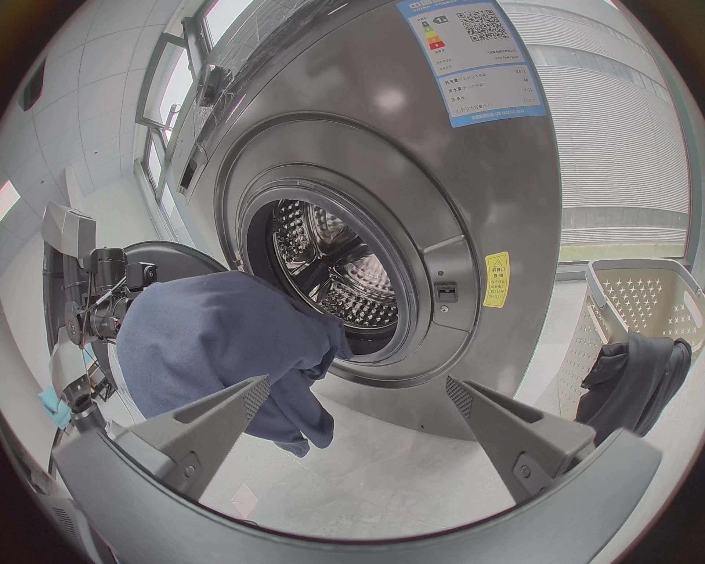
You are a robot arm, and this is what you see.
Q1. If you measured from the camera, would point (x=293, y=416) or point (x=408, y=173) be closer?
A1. point (x=408, y=173)

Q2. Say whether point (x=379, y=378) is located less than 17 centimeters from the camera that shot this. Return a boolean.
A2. false

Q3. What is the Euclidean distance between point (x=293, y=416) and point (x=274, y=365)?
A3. roughly 11.9 centimeters

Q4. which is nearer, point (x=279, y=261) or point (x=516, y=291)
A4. point (x=516, y=291)

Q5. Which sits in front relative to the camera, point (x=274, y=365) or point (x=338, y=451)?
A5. point (x=274, y=365)

